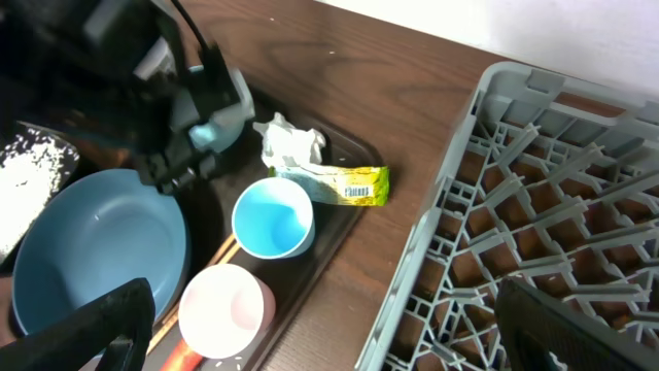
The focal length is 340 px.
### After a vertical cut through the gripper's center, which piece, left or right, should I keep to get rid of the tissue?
Right.

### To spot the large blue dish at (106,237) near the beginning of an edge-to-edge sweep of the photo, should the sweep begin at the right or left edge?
Left.

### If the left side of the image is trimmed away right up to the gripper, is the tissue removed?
Yes.

